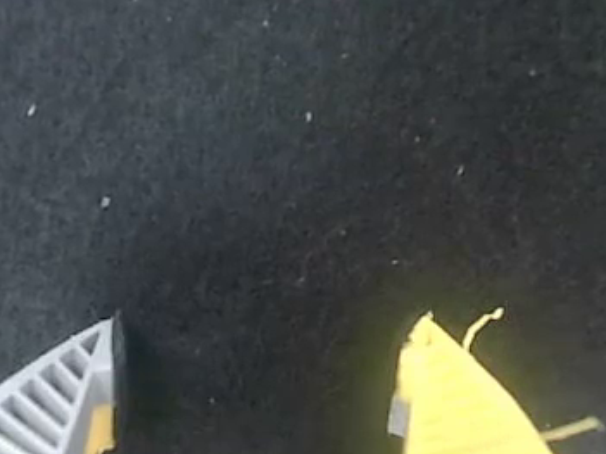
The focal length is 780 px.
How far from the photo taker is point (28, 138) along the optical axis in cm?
11.5

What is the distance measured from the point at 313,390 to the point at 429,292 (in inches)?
0.99

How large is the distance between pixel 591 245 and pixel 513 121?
0.025 m

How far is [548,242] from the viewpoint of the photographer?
138 mm

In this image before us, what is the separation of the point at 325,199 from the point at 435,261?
0.022m

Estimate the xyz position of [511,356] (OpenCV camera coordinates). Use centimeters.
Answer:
(3.5, 2.2, 13.9)

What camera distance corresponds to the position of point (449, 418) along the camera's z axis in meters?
0.106

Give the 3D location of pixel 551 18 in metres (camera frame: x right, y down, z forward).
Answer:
(0.039, -0.033, 0.132)

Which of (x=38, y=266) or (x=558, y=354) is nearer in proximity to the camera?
(x=38, y=266)

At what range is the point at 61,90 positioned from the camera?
0.115m

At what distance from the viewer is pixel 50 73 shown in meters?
0.114

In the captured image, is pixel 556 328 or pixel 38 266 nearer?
pixel 38 266

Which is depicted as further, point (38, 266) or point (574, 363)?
point (574, 363)

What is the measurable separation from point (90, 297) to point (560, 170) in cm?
7.9

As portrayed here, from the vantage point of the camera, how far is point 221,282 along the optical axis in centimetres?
12.5

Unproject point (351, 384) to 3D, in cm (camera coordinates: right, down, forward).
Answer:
(0.8, 2.6, 13.3)

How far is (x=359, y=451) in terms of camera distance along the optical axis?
0.135 metres

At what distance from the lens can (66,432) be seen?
0.090 metres

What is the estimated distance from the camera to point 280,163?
12.5cm

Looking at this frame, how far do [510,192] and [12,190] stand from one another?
0.262 ft
